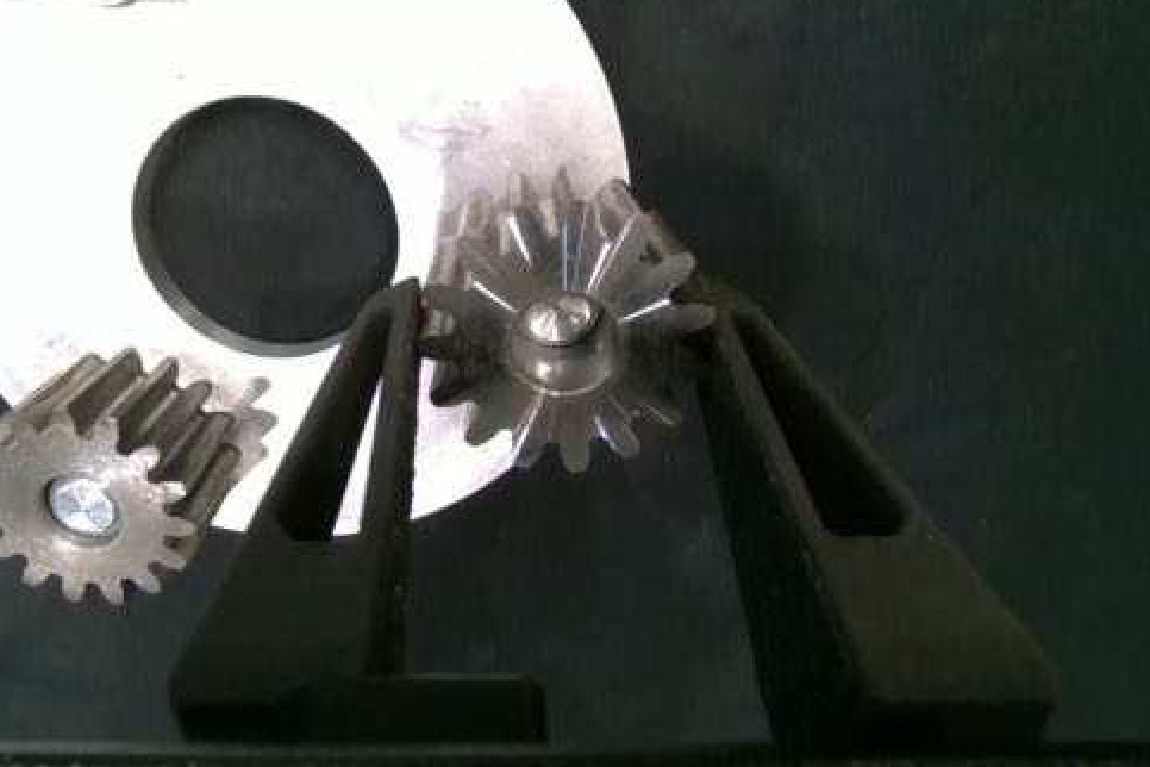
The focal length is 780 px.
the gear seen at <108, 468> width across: 1.5 inches.
